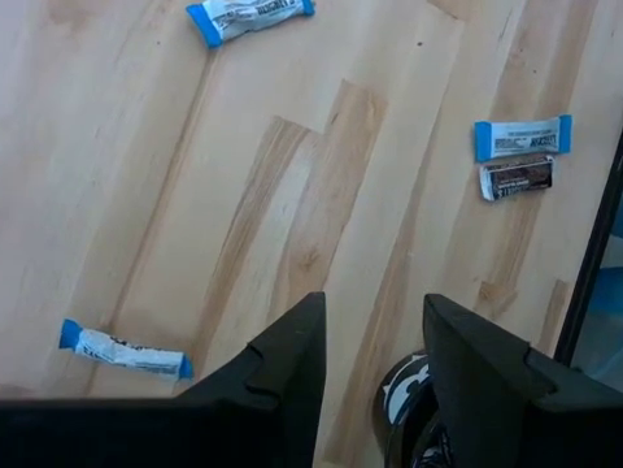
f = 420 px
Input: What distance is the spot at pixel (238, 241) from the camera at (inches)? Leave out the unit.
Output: 13.0
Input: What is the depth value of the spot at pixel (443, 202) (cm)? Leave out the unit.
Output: 35.9
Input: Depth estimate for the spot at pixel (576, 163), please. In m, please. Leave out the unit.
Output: 0.382
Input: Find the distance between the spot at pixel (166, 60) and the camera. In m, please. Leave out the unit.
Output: 0.317
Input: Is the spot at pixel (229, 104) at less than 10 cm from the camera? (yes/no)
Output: No.
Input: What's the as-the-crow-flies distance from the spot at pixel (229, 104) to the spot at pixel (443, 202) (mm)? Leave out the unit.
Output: 193
